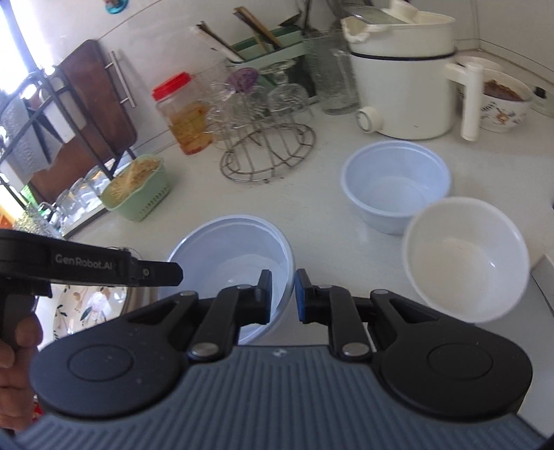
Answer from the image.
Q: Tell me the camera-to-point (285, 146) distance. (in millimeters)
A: Looking through the camera, point (285, 146) is about 420 millimeters away.
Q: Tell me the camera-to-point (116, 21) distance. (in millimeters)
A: Looking through the camera, point (116, 21) is about 358 millimeters away.
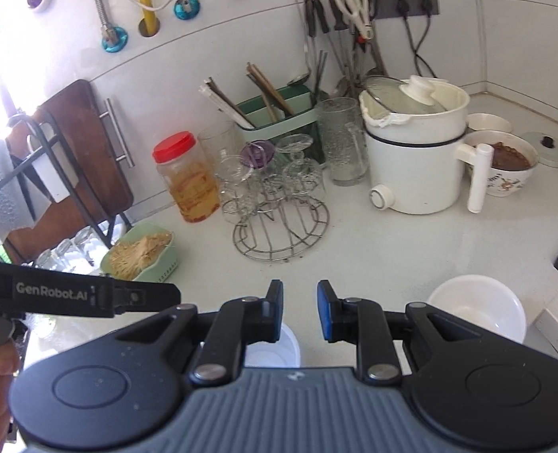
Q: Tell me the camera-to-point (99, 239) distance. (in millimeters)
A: Looking through the camera, point (99, 239) is about 548 millimeters away.
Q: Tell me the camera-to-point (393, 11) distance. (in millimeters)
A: Looking through the camera, point (393, 11) is about 533 millimeters away.
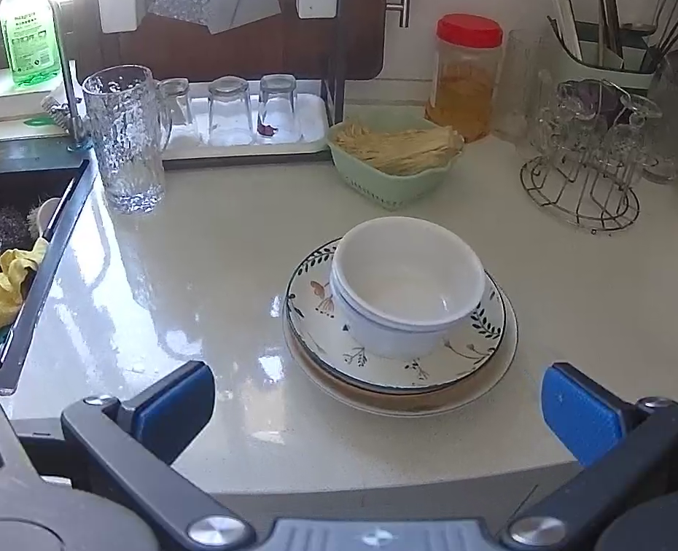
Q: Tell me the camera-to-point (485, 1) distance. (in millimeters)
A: Looking through the camera, point (485, 1) is about 699 millimeters away.
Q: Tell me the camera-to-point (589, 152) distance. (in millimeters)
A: Looking through the camera, point (589, 152) is about 666 millimeters away.
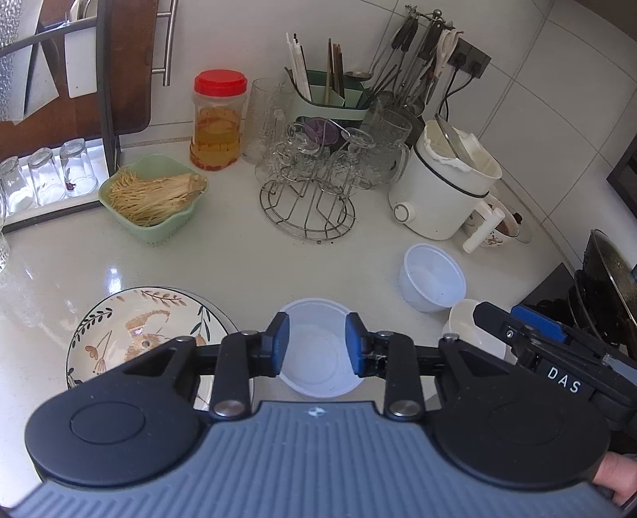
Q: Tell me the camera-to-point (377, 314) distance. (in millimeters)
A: Looking through the camera, point (377, 314) is about 412 millimeters away.
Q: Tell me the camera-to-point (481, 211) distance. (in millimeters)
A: Looking through the camera, point (481, 211) is about 491 millimeters away.
